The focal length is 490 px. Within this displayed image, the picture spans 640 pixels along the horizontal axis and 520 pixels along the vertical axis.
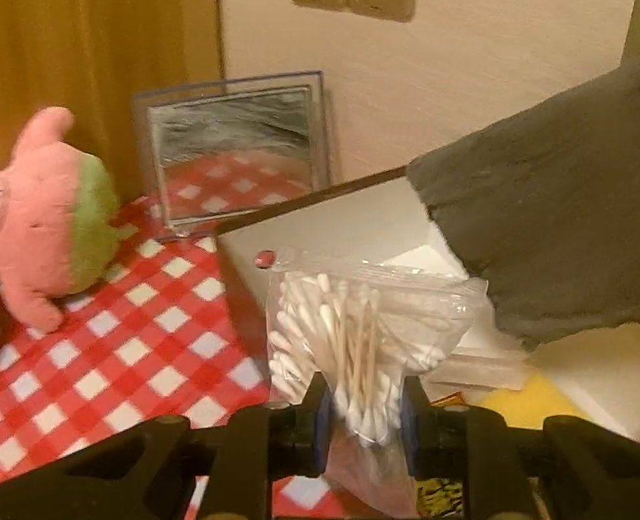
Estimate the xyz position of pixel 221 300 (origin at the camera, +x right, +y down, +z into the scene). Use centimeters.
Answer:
(-10.1, 4.0, 49.5)

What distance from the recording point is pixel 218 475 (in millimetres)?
74

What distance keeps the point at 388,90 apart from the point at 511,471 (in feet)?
1.621

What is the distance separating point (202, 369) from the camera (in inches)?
16.88

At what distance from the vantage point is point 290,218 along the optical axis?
431 millimetres

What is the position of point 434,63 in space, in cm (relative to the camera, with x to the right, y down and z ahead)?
(11.1, -19.9, 45.5)

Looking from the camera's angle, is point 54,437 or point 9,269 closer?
point 54,437

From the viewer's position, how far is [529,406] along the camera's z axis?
343 mm

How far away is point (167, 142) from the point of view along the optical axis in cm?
51.6

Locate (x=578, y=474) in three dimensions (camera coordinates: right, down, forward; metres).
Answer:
(0.041, 0.035, 0.065)

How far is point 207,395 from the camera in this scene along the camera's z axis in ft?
1.334

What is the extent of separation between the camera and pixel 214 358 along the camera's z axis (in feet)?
1.439

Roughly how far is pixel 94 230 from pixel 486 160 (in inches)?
16.10

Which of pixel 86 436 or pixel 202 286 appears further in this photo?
pixel 202 286

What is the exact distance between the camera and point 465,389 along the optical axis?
1.227 feet

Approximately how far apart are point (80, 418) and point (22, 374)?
95mm

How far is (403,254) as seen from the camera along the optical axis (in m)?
0.537

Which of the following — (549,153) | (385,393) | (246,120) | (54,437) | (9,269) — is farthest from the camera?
(246,120)

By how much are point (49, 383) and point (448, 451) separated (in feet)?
1.439

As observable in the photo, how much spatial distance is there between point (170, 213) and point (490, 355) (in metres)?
0.379

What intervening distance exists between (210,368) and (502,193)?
0.314 metres

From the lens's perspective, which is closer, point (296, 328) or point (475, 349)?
point (296, 328)

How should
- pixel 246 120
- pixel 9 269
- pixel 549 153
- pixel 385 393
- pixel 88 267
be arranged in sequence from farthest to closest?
pixel 246 120 > pixel 88 267 > pixel 9 269 > pixel 549 153 > pixel 385 393
